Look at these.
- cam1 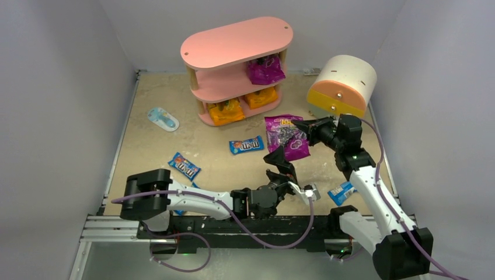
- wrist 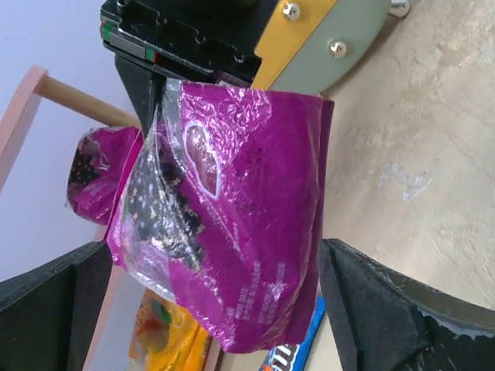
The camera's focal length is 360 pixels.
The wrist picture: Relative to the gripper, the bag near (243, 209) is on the right.
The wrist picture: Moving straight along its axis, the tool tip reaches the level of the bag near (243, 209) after 26 mm.
